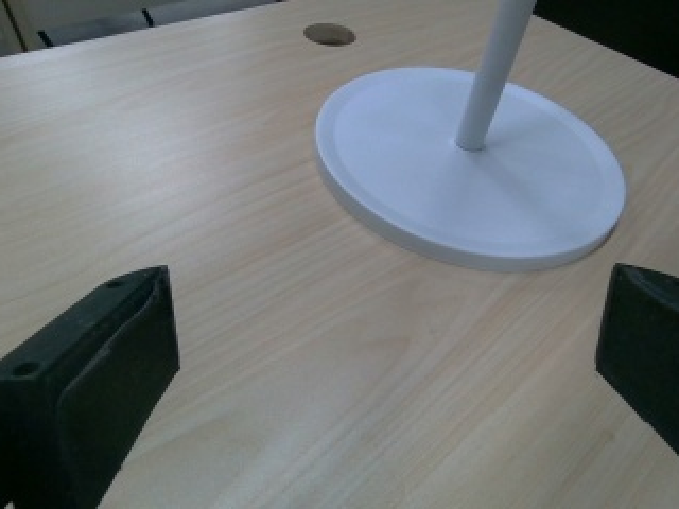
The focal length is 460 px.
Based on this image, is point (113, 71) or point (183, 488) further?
point (113, 71)

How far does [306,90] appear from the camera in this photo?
0.360 m

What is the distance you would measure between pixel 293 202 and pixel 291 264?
1.87 inches

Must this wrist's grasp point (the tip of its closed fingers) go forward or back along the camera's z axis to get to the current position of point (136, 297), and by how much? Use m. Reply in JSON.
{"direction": "back", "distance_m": 0.033}

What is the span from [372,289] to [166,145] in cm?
16.8

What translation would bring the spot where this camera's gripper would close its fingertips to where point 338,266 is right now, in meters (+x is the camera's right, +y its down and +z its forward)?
(-0.011, -0.001, 0.130)

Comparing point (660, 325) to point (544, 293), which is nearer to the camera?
point (660, 325)

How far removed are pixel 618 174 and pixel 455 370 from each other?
19.6 centimetres

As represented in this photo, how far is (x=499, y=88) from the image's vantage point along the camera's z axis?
0.904ft

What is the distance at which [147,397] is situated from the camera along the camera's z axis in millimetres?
82

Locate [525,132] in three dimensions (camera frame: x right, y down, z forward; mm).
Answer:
(134, -88, 330)

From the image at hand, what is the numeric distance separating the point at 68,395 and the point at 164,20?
205.9 cm

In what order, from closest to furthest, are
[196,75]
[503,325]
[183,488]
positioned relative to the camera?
[183,488] < [503,325] < [196,75]

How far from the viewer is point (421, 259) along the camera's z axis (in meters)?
0.252

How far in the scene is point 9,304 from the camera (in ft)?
0.688

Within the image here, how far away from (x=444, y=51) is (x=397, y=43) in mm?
45

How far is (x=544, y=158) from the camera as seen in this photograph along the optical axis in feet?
1.020

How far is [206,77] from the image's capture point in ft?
1.173

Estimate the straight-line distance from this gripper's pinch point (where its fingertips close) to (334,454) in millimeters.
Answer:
97

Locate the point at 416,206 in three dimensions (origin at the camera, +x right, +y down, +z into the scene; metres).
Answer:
(0.044, -0.027, 0.264)

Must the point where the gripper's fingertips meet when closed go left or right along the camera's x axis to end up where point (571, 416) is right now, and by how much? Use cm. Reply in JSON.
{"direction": "right", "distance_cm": 9.1}

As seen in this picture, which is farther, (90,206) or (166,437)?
(90,206)

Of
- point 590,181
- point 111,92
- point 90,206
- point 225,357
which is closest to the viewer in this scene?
point 225,357

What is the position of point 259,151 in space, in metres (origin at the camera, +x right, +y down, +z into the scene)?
(-0.052, -0.067, 0.302)

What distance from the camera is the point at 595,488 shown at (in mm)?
179

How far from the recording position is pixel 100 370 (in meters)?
0.069

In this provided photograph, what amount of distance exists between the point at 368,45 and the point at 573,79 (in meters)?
0.192
